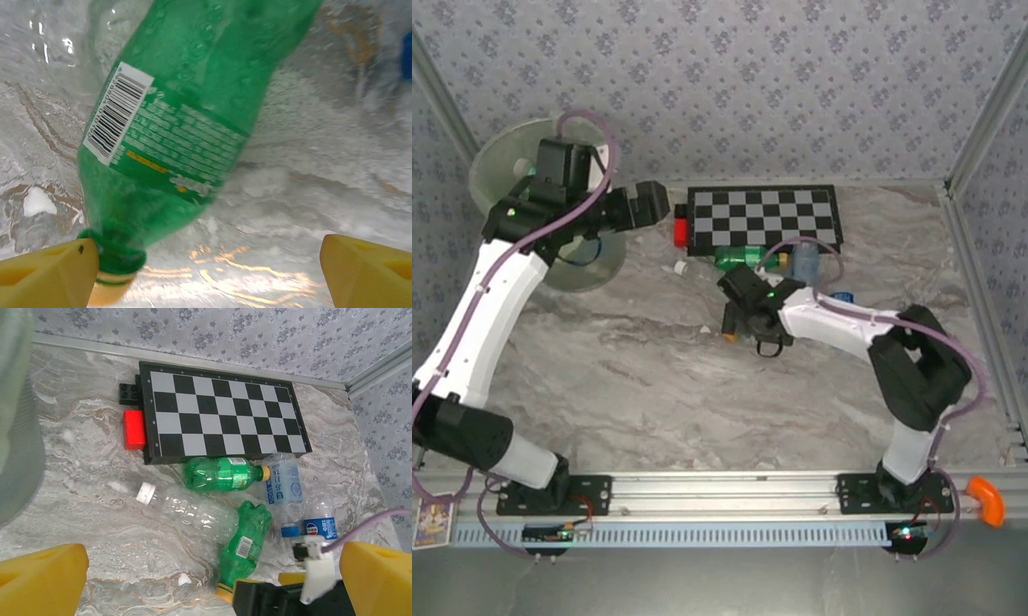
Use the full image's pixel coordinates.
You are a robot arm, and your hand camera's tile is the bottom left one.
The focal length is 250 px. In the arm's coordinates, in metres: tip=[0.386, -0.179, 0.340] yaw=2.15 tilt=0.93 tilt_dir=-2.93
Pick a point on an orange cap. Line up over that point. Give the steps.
Orange cap: at (224, 592)
Where the gripper would land: (117, 564)
Offset right in the image: about 0.154 m
Offset up in the image: about -0.039 m
Image right, in the arm's axes = (cos(yaw), sin(yaw)) = (cos(2.15), sin(2.15)) = (-0.547, 0.837)
Image up, in the arm's axes = (-sin(yaw), cos(yaw)) = (-0.837, -0.547)
Move = offset right * image right + offset up * image up = 0.154 * (-0.547, 0.837) + (-0.039) * (-0.837, -0.547) = (-0.052, 0.150) m
Target = tip + move = (0.386, -0.179) + (-0.052, 0.150) = (0.334, -0.029) m
Length of the move = sqrt((-0.052)^2 + 0.150^2) = 0.159 m
Already lined up (within 0.02 m)? 0.159 >= 0.02, so no
